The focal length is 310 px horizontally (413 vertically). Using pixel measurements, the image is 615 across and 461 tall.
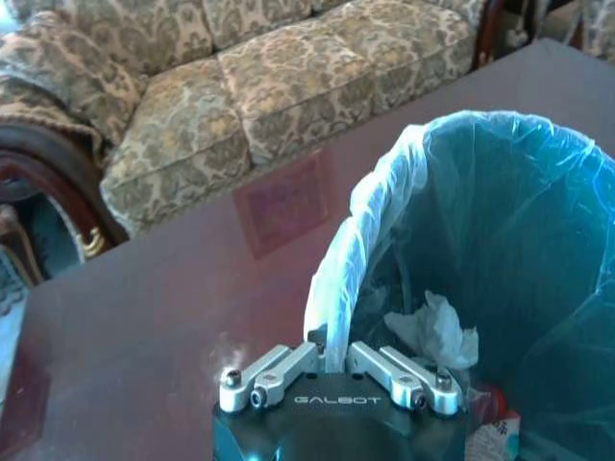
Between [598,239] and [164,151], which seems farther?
[164,151]

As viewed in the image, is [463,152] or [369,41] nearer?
[463,152]

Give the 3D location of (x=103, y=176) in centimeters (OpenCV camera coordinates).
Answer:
(-75.1, -14.9, 110.8)

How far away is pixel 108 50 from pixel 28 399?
1193mm

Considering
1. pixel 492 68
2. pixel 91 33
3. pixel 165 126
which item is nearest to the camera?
pixel 492 68

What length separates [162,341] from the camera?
2.002ft

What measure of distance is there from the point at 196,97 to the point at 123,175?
370 mm

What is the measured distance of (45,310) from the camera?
2.317 feet

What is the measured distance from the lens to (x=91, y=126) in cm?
109.9

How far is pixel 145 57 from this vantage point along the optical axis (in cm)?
142.5

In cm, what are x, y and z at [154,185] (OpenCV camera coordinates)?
(-57.2, -12.5, 111.9)

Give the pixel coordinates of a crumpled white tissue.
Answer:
(437, 332)

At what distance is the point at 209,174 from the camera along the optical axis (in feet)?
3.863

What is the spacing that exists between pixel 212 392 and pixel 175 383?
76 millimetres

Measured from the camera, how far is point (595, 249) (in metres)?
0.246

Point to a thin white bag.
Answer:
[370,220]

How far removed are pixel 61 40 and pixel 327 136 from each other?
98.8 cm

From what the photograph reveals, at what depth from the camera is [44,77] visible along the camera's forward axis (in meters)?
1.019

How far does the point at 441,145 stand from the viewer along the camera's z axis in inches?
10.08
